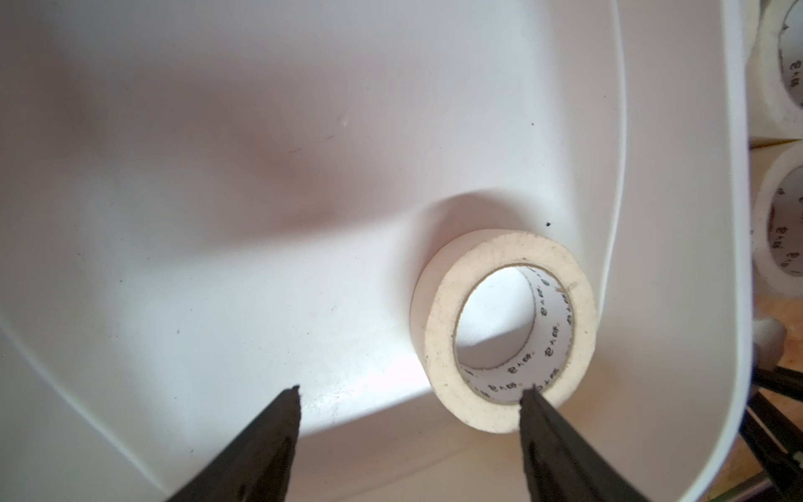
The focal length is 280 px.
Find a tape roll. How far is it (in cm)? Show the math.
Position in the image: (481, 393)
Edge pixels: (424, 369), (585, 277)
Apparent span = sqrt((585 - 424)**2 + (369 - 277)**2) = 185 px
Real span ~ 11.0 cm
Distance = focal length * real span / apparent span = 280 * 11.0 / 185 = 16.6 cm
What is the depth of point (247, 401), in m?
0.17
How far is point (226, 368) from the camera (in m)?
0.17
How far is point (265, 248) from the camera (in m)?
0.17
